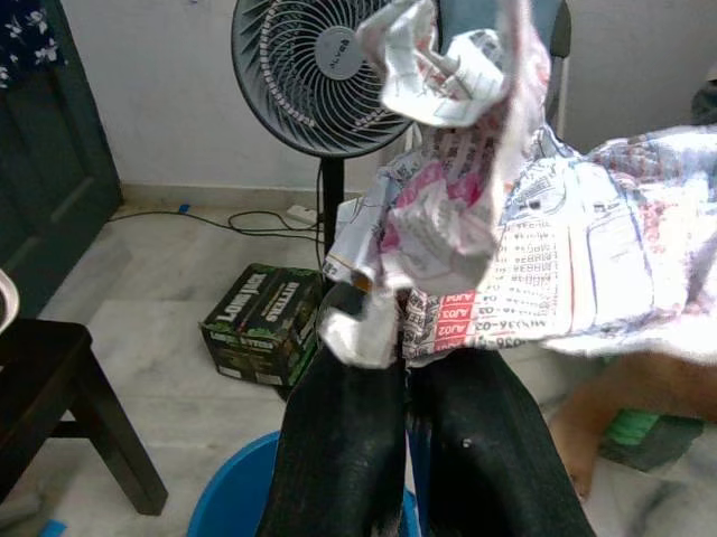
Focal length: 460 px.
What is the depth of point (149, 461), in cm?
73.2
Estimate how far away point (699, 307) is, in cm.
6.6
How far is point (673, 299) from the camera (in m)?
0.07
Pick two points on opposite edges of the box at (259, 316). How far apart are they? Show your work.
Physical span ≈ 25.8 cm
Edges: (251, 380), (267, 265)
Span in pixels = √((267 - 251)² + (380 - 265)²) = 116 px
